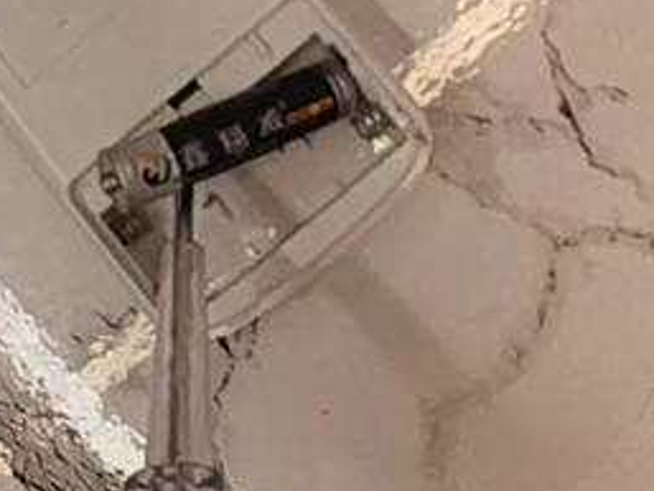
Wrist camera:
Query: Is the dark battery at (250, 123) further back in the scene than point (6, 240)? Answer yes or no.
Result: No
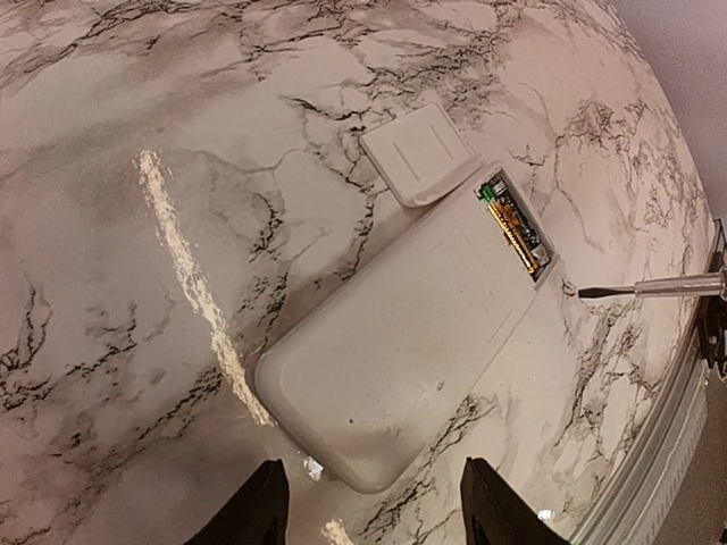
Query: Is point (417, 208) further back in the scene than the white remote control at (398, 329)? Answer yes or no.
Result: Yes
